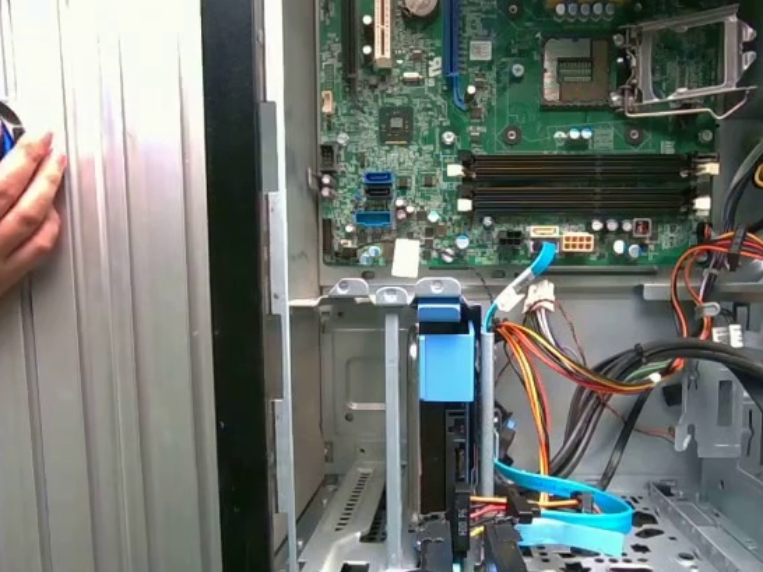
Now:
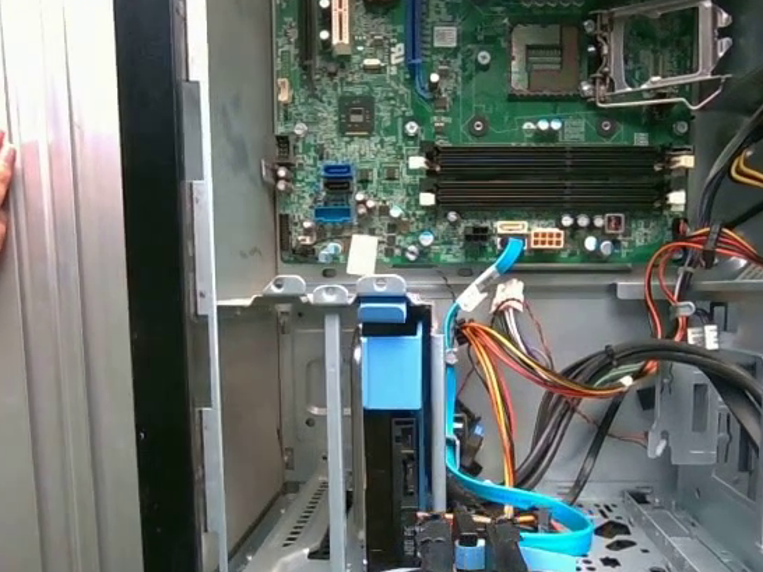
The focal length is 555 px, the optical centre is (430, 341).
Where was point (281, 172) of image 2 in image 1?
[325, 179]
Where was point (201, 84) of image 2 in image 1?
[277, 104]
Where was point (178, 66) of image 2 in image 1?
[257, 89]
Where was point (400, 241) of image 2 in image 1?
[437, 244]
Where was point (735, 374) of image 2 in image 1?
[761, 370]
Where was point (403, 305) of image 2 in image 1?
[457, 306]
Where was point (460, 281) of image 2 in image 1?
[495, 283]
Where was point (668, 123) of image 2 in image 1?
[694, 132]
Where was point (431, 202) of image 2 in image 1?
[468, 207]
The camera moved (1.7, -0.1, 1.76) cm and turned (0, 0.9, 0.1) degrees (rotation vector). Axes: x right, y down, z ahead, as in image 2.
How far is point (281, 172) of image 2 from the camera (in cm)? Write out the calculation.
Same point in image 1: (325, 179)
Lens distortion: small
Without the rotation = (325, 179) rotated by (0, -0.9, -0.1) degrees = (316, 179)
Shift in x = 316 − 281 = 35 px
Pixels from centre = 316 − 430 = -114 px
Depth = (focal length × move right − pixels from centre × move ahead) ÷ shift = (555 × 1.7 − (-114) × 1.76) ÷ 35 = (943.5 − (-200.64)) ÷ 35 = 1144.14 ÷ 35 = 32.7 cm
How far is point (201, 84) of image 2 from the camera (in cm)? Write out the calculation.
Same point in image 1: (277, 104)
Lens distortion: small
Without the rotation = (277, 104) rotated by (0, -0.9, -0.1) degrees = (267, 103)
Shift in x = 267 − 201 = 66 px
Pixels from centre = 267 − 430 = -163 px
Depth = (focal length × move right − pixels from centre × move ahead) ÷ shift = (555 × 1.7 − (-163) × 1.76) ÷ 66 = (943.5 − (-286.88)) ÷ 66 = 1230.38 ÷ 66 = 18.6 cm
